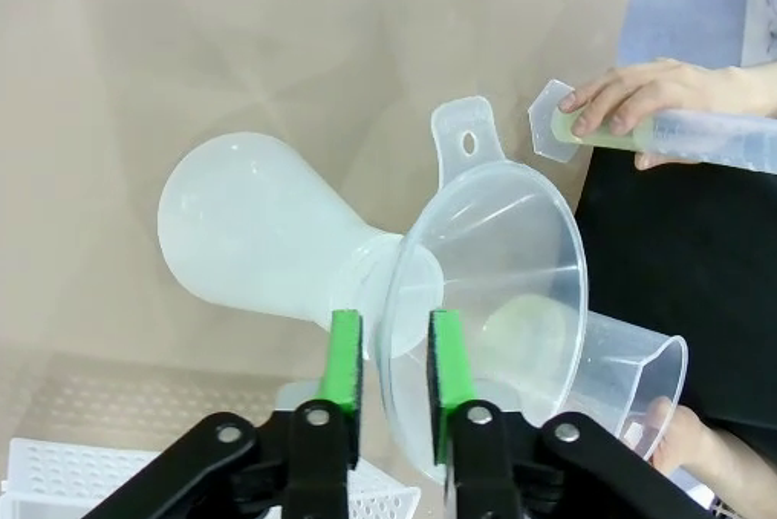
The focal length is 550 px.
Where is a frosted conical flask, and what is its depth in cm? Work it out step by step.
Position in the image: (231, 233)
Endpoints: (259, 312), (296, 152)
Apparent size = sqrt((296 - 259)**2 + (312 - 152)**2) = 164 px
Actual size ~ 10.4 cm
Distance = focal length * actual size / apparent size = 550 * 10.4 / 164 = 34.9 cm
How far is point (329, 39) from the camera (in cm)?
35.1
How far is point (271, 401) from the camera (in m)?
0.371
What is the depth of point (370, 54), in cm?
37.0
